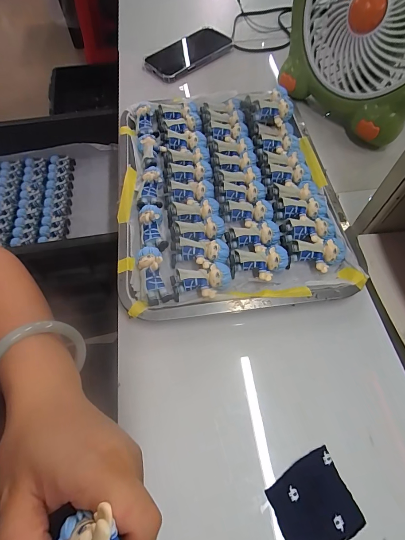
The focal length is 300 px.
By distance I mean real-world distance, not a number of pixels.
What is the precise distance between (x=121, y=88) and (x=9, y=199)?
0.412m

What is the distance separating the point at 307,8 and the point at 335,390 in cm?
46.4

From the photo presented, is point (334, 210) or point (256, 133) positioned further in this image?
point (256, 133)

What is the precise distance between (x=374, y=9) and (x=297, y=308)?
34.2 cm

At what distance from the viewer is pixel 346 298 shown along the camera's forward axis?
0.982 feet

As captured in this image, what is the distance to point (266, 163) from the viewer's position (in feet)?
1.240

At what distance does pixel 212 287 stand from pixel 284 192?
0.479 feet

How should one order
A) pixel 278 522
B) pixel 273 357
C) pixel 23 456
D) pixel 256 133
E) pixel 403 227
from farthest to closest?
1. pixel 256 133
2. pixel 403 227
3. pixel 273 357
4. pixel 278 522
5. pixel 23 456

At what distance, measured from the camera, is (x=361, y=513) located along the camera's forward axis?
0.761 feet

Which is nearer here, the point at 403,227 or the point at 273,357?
the point at 273,357

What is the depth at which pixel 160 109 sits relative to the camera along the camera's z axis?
1.406ft

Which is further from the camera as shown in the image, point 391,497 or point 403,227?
point 403,227

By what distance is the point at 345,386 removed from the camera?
27.4 centimetres

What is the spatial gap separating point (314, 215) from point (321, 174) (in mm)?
63

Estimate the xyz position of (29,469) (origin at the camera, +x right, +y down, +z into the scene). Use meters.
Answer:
(-0.081, 0.093, 0.139)

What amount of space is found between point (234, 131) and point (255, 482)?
397 mm

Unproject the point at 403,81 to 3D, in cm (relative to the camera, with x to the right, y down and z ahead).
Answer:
(23.7, -22.3, 35.2)

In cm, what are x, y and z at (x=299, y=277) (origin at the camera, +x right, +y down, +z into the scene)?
(10.5, 0.8, 32.0)

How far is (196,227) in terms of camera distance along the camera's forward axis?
1.079ft

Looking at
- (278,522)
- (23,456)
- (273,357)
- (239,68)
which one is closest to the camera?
(23,456)

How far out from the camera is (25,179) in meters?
0.780

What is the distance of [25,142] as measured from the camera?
786 mm

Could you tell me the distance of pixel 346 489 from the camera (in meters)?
0.239
